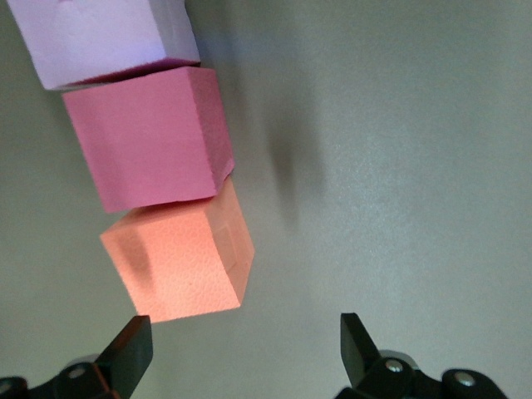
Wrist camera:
the deep pink block near (x=145, y=137) position wrt fingertips = 4 cm left / 9 cm up / 1 cm back.
end effector lateral offset to the orange block near (x=182, y=263) = 3 cm left.
the orange block near (x=182, y=263) offset above or below gripper aim (wrist camera) = 3 cm up.
